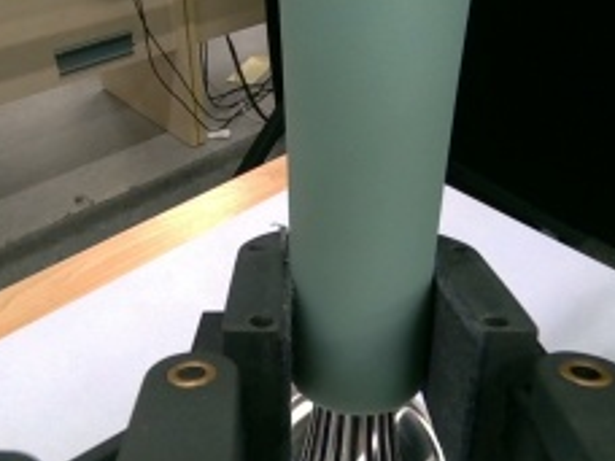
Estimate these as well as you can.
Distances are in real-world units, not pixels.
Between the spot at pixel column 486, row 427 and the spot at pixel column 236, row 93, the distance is 2.0 m.
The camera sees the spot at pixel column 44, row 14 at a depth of 1.3 m.
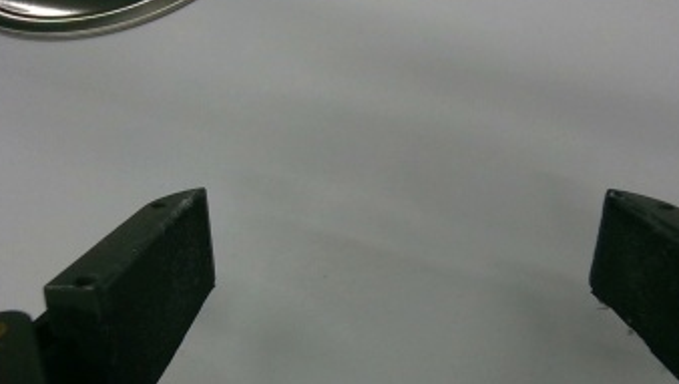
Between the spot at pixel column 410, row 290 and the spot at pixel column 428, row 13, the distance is 0.1 m.
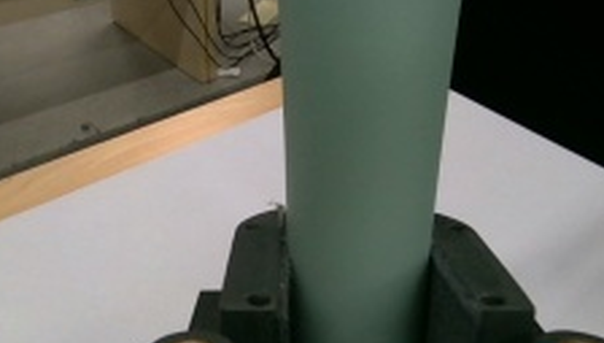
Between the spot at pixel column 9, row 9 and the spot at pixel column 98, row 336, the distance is 1.2 m.
